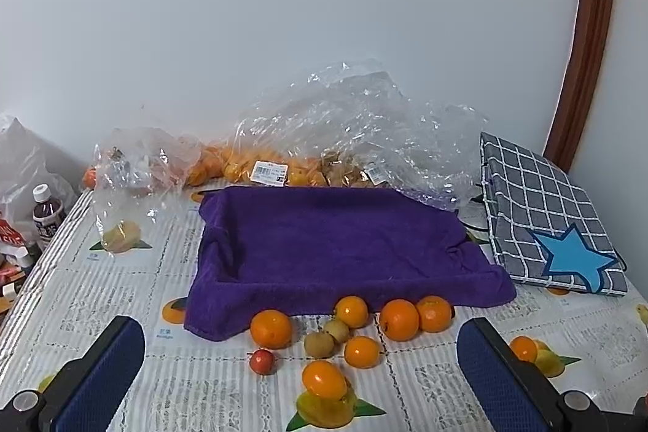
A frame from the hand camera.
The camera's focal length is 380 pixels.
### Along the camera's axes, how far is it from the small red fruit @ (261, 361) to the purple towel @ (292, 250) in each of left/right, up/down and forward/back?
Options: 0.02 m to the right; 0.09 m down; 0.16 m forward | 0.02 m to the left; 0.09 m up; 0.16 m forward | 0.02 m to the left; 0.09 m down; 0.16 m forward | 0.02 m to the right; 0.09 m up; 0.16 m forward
0.02 m to the right; 0.09 m up; 0.16 m forward

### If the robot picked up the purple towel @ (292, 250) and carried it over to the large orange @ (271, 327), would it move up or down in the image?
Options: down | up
down

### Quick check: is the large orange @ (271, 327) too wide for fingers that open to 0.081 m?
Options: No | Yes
No

